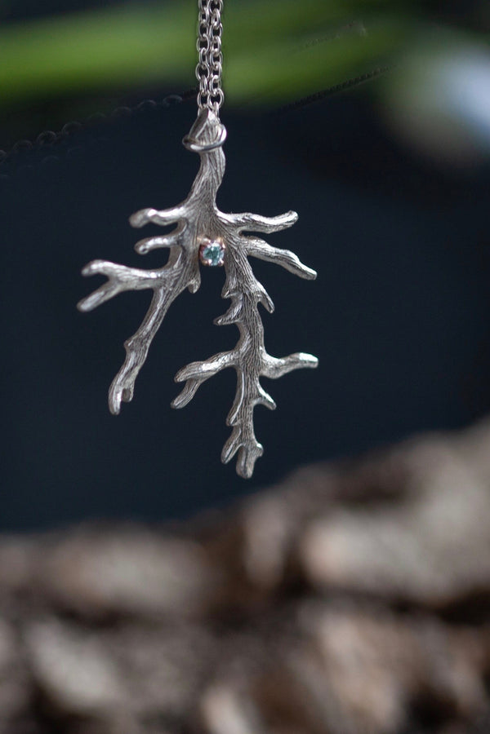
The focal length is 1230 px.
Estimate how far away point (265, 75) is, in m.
0.177
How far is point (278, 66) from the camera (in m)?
0.179
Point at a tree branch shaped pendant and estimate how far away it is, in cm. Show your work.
Pixel: (183, 271)
Endpoints: (199, 115), (245, 477)
Apparent size = √((245 − 199)² + (477 − 115)²) = 365 px
Real size ≈ 4.1 cm
Distance from the camera = focal length × real size / apparent size = 1230 × 4.1 / 365 = 13.8 cm
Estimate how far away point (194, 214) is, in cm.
13.6
